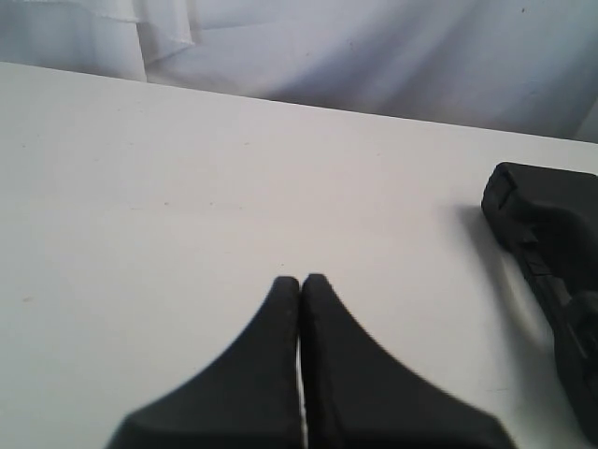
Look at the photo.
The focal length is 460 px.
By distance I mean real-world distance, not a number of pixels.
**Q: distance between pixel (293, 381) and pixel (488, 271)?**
Approx. 15.1 inches.

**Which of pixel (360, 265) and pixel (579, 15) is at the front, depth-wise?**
Pixel (360, 265).

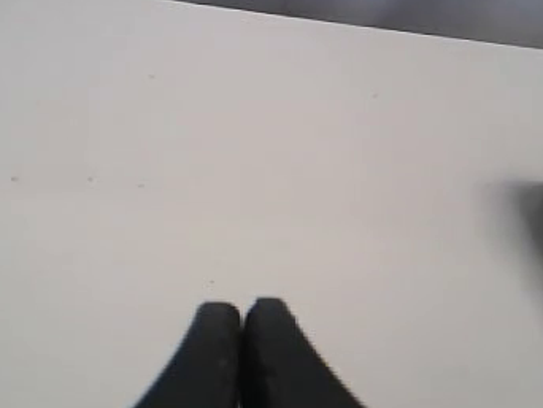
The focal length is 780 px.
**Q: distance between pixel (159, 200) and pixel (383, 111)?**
Approx. 7.8 inches.

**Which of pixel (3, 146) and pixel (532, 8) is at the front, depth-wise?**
Pixel (3, 146).

